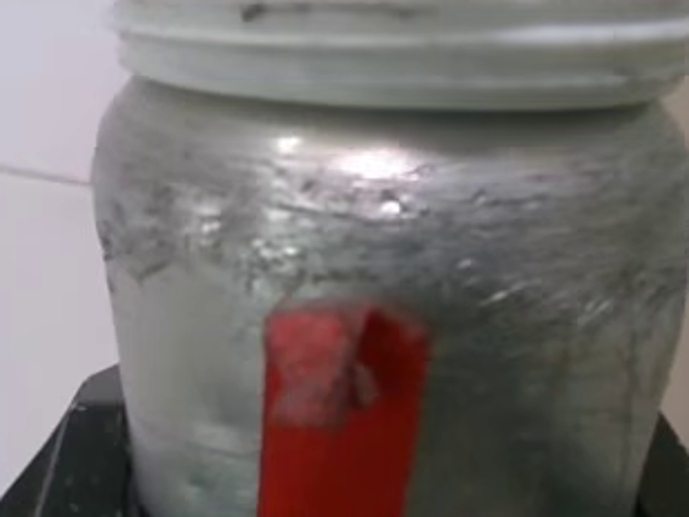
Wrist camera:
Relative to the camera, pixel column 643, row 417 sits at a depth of 64 millimeters.
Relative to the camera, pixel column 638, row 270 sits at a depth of 59 millimeters.
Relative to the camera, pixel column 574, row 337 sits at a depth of 58 millimeters.
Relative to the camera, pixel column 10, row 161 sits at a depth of 574 millimeters.
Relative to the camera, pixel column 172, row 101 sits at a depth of 59 millimeters.
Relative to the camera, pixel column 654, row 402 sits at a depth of 65 millimeters.
